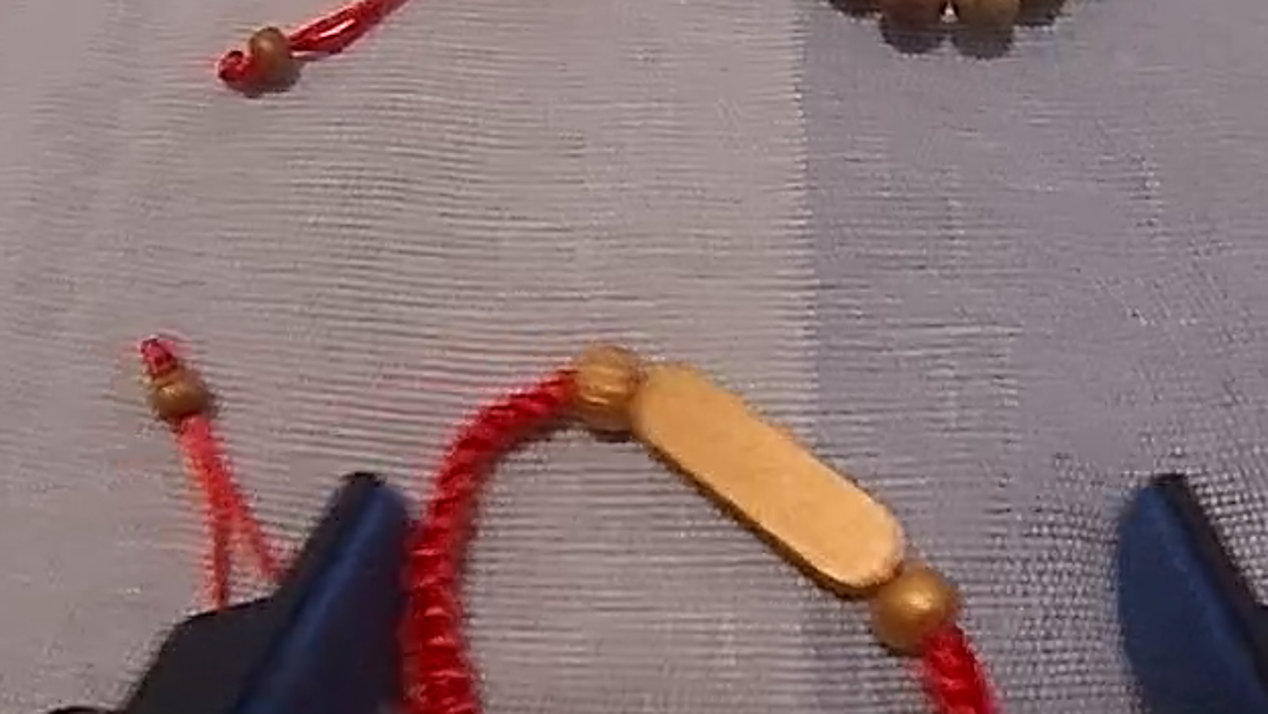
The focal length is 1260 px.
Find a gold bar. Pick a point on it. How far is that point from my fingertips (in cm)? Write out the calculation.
Where the fingertips would meet: at (789, 535), depth: about 12.9 cm
Gold bar: at (696, 425), depth: about 11.7 cm
Forward = object depth - fingertip depth = 11.7 - 12.9 = -1.2 cm
Right of the fingertips: about -0.9 cm
Down from the fingertips: about -1.4 cm
Total distance = sqrt(forward^2 + right^2 + down^2) = sqrt((-1.2)^2 + (-0.9)^2 + (-1.4)^2) = 2.1 cm
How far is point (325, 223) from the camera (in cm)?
13.2
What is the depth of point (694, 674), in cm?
10.8
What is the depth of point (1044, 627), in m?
0.110
